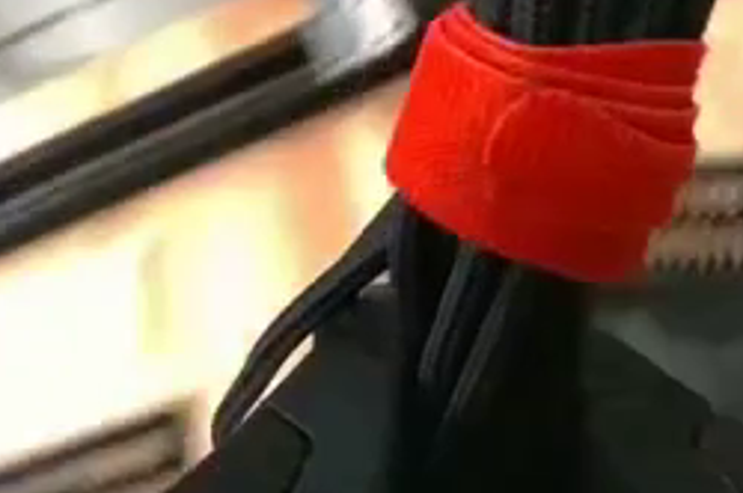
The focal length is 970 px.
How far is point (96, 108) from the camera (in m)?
0.669
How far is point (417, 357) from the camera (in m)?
0.085
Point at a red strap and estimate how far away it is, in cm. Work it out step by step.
Location: (557, 144)
Edges: (397, 123), (694, 169)
Apparent size = √((694 − 397)² + (169 − 123)²) = 301 px
True size ≈ 2.5 cm
Depth = focal length × true size ÷ apparent size = 970 × 2.5 ÷ 301 = 8.1 cm
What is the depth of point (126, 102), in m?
0.638
